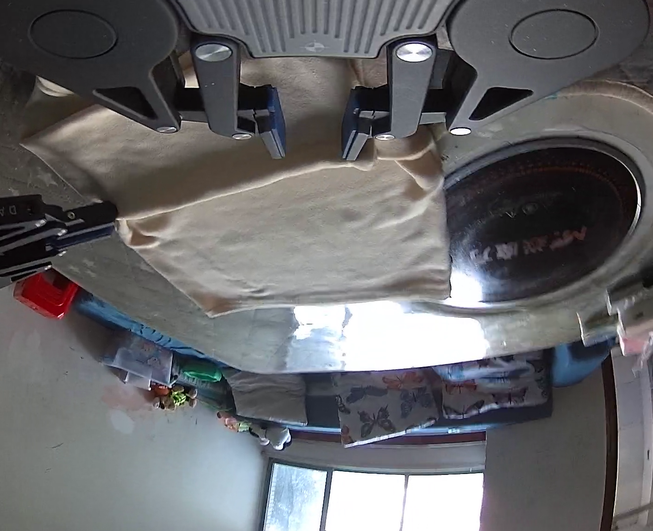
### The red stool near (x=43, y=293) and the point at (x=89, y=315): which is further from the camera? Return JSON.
{"answer": "point at (x=89, y=315)"}

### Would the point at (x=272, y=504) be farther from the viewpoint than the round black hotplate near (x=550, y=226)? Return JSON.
{"answer": true}

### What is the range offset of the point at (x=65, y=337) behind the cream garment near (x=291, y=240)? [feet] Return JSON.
{"answer_ft": 4.3}

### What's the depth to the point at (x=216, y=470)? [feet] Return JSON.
{"answer_ft": 7.9}

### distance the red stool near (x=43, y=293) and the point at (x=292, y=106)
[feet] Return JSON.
{"answer_ft": 5.9}

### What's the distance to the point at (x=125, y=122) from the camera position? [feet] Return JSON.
{"answer_ft": 0.5}

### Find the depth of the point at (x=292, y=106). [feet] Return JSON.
{"answer_ft": 0.5}

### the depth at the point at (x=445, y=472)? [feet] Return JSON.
{"answer_ft": 7.3}

